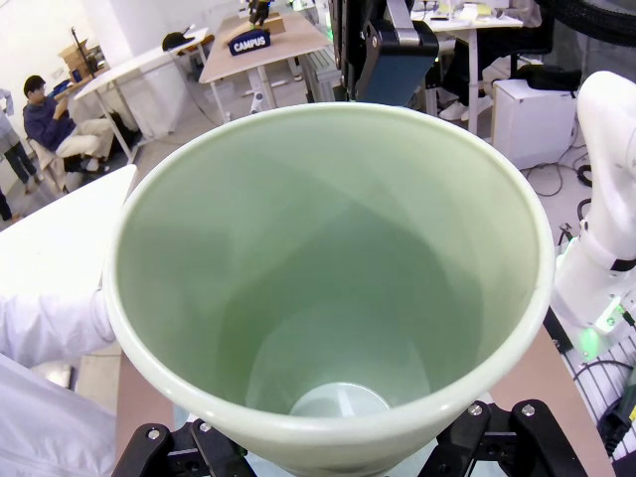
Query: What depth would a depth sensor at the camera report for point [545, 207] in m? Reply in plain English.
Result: Point [545, 207] sits about 1.73 meters away.
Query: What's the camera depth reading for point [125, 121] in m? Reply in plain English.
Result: Point [125, 121] sits about 3.28 meters away.
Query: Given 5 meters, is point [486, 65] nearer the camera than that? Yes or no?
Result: yes
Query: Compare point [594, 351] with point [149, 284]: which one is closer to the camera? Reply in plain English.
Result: Point [149, 284] is closer.
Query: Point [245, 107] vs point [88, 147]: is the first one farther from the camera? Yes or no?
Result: yes
